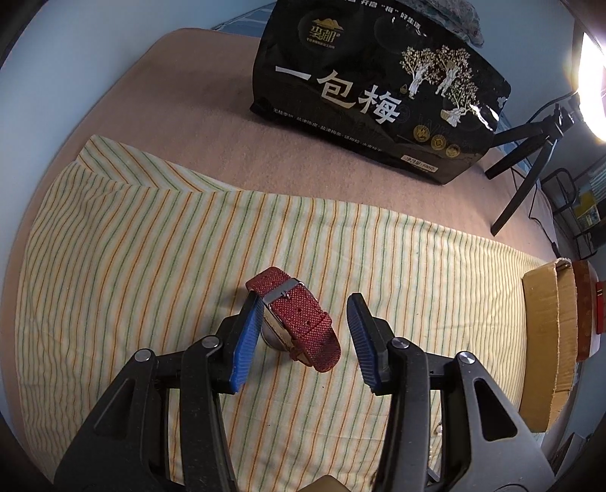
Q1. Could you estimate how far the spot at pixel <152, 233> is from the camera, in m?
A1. The spot at pixel <152, 233> sits about 0.14m away.

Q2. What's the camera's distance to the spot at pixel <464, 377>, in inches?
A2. The camera is 2in from the spot at pixel <464, 377>.

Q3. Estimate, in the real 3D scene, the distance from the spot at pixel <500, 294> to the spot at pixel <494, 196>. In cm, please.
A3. It's about 17cm.

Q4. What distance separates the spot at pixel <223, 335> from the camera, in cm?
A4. Estimated at 8cm.

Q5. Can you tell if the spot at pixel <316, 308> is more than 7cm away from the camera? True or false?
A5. True.

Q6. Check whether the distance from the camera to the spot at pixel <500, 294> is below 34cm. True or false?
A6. True.

